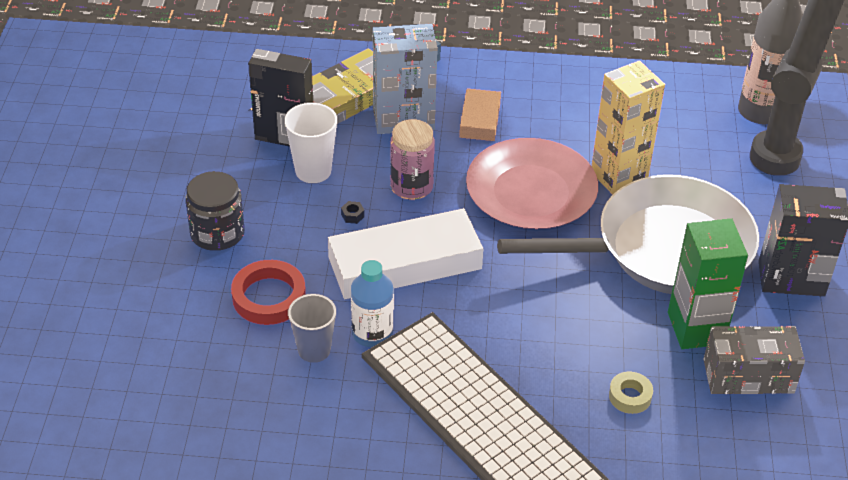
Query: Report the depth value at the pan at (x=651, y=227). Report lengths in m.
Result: 2.23
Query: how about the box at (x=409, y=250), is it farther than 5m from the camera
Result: No.
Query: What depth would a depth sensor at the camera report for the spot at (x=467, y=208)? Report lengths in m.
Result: 2.26
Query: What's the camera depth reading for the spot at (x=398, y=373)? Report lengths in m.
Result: 2.00
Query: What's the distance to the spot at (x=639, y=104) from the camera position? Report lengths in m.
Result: 2.16
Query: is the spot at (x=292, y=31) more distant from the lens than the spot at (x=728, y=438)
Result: Yes.
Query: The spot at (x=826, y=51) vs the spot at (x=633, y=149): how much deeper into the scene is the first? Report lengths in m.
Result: 1.87
